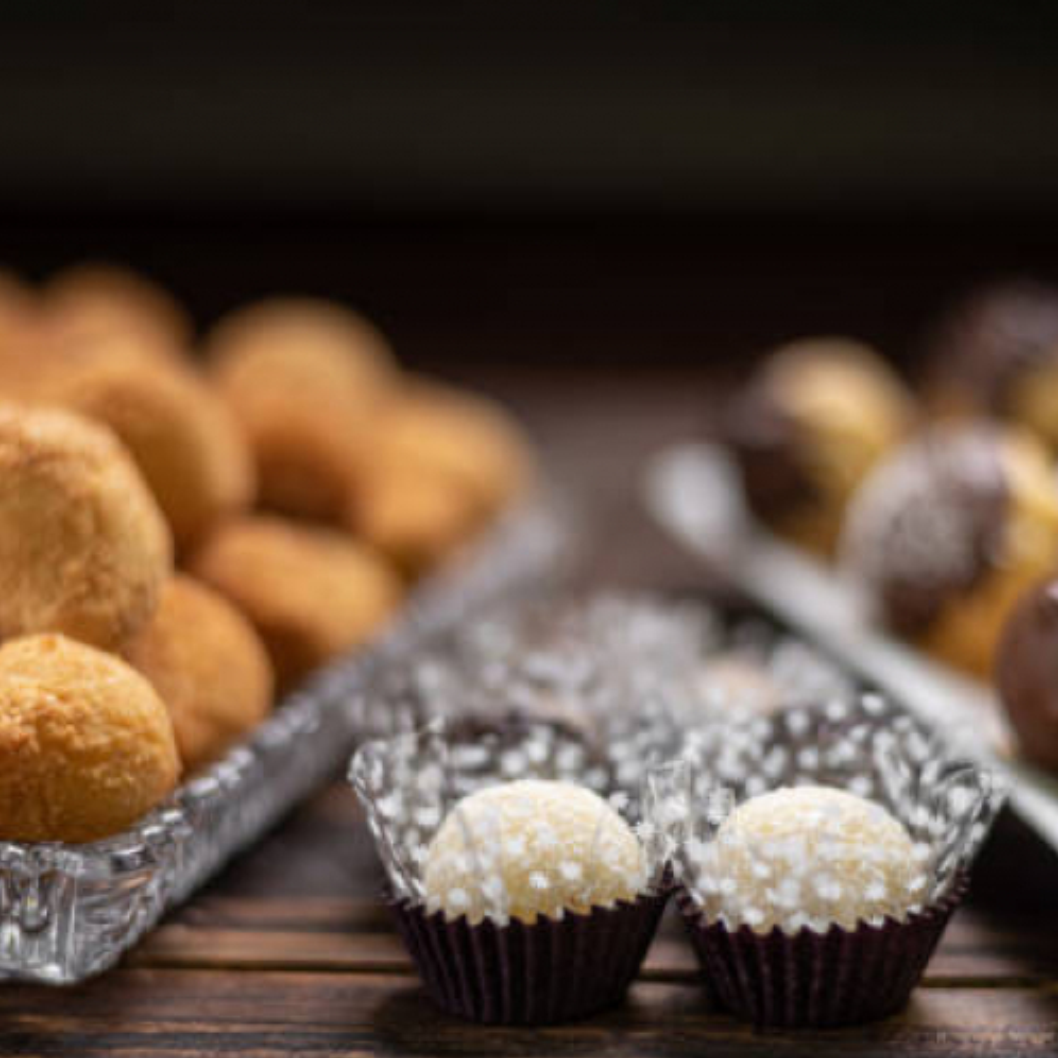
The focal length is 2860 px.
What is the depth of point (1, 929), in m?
0.38
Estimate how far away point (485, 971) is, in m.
0.37
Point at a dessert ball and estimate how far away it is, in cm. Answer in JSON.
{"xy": [43, 744], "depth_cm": 37.5}
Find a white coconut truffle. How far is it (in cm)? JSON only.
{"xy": [532, 855], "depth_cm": 36.8}
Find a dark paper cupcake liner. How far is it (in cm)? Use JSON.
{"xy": [818, 965], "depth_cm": 36.6}
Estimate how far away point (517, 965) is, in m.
0.37
